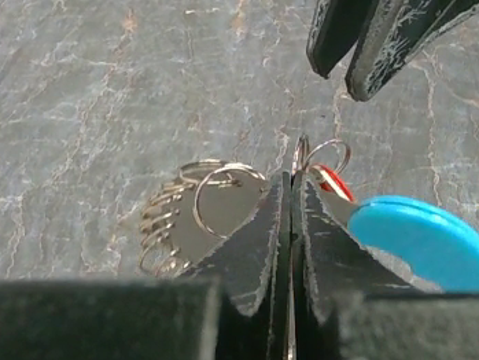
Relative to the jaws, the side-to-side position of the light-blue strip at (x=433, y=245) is 1.6 inches to the right.
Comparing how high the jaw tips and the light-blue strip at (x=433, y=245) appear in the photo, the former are higher.
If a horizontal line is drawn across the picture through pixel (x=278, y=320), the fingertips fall above it.
